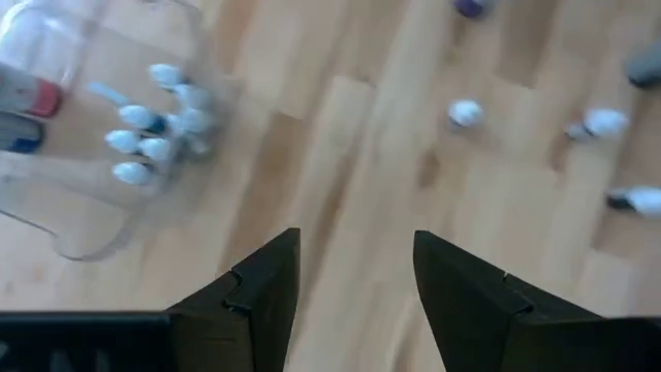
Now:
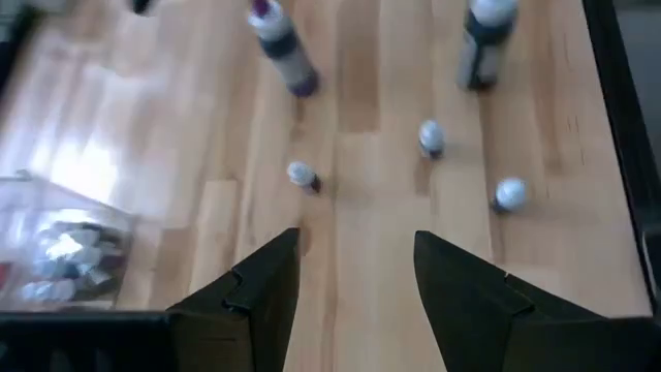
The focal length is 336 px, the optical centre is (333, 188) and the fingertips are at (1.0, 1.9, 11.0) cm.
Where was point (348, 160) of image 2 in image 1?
[495, 109]
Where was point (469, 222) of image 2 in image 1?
[583, 207]
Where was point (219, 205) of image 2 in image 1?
[346, 105]
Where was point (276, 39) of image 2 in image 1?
out of view
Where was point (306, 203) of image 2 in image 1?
[441, 136]
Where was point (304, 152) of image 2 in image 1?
[453, 80]
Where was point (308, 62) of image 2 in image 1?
out of view
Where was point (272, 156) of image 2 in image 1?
[415, 72]
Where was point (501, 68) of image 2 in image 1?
out of view
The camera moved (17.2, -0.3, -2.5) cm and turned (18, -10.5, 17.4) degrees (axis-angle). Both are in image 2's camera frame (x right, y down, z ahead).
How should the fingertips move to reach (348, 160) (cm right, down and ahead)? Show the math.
Match in image 1: (495, 109)
Lens distortion: small
With the camera's turn undone = (495, 109) rotated by (-18, 10.5, -17.4) degrees = (550, 155)
Parallax in x = 550 - 348 = 202 px
Pixels from centre = 550 - 333 = 217 px
Depth = (focal length * move right - pixels from centre * move ahead) / parallax = (336 * 17.2 - 217 * (-2.5)) / 202 = (5779.2 - (-542.5)) / 202 = 6321.7 / 202 = 31.3 cm
Right of the camera = (x - centre x) * depth / focal length = (348 - 333) * 31.3 / 336 = 1.4 cm
Down from the camera = (y - centre y) * depth / focal length = (160 - 188) * 31.3 / 336 = -2.6 cm
From the fingertips = (right, down, depth) - fingertips = (1.4, -2.6, 31.3) - (1.0, 1.9, 11.0) = (0.4, -4.5, 20.3) cm
Would the fingertips close on that exact spot? no
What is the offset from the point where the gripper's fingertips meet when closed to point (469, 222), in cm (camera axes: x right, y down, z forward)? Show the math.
Match in image 1: (583, 207)
Lens distortion: small
With the camera's turn undone = (583, 207) rotated by (-18, 10.5, -17.4) degrees = (717, 224)
Parallax in x = 717 - 469 = 248 px
Pixels from centre = 717 - 333 = 384 px
Depth = (focal length * move right - pixels from centre * move ahead) / parallax = (336 * 17.2 - 384 * (-2.5)) / 248 = (5779.2 - (-960)) / 248 = 6739.2 / 248 = 27.2 cm
Right of the camera = (x - centre x) * depth / focal length = (469 - 333) * 27.2 / 336 = 11.0 cm
Down from the camera = (y - centre y) * depth / focal length = (222 - 188) * 27.2 / 336 = 2.8 cm
From the fingertips = (right, down, depth) - fingertips = (11.0, 2.8, 27.2) - (1.0, 1.9, 11.0) = (10.0, 0.9, 16.2) cm
Would the fingertips close on that exact spot? no
